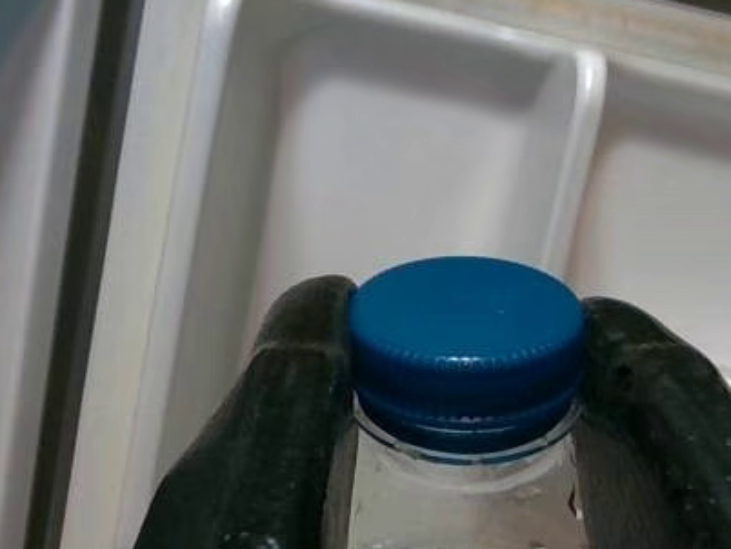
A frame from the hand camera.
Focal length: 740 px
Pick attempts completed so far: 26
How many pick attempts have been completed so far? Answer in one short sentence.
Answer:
26 pick attempts have been completed so far.
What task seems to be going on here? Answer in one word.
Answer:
Grasping
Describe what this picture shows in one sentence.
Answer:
Two dark gripper fingers are on either side of the blue cap of a clear bottle, with a white molded surface with recessed sections behind it.
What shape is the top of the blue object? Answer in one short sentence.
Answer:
Its top is round.
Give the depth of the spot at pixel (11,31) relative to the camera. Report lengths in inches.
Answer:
about 14.0 inches
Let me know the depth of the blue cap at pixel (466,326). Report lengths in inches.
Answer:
about 3.2 inches
